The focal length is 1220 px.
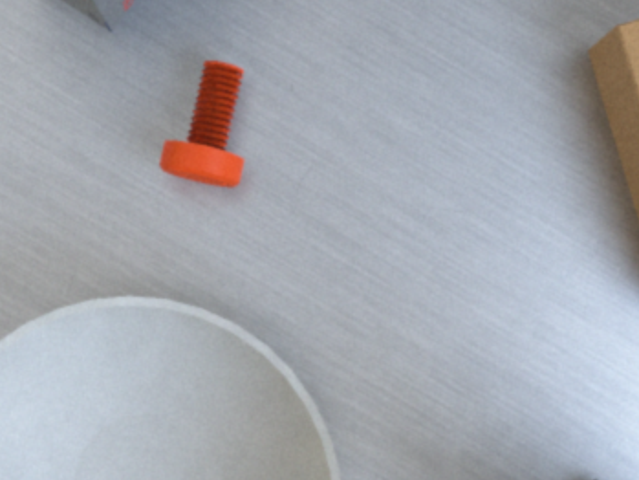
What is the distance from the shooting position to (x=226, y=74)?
1.474 feet

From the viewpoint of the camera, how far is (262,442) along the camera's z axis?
450 mm

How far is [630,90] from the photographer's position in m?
0.44

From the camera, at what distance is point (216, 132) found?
45.0 centimetres

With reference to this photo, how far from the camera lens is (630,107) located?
0.44m

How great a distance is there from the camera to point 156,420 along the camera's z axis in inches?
18.03

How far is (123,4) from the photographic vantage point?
1.511 feet
